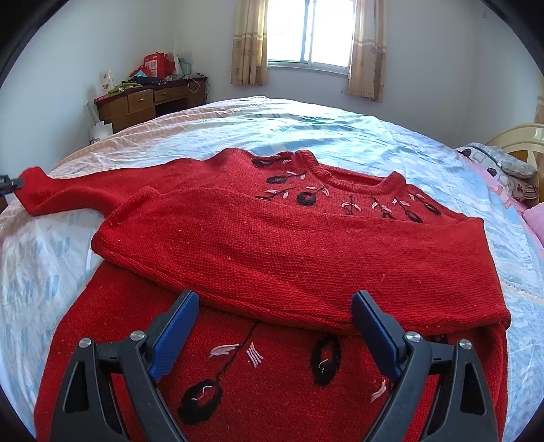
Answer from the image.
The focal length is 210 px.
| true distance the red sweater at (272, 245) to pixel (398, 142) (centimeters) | 63 |
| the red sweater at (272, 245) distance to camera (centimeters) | 14 |
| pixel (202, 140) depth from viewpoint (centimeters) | 37 |
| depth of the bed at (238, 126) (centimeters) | 46 |
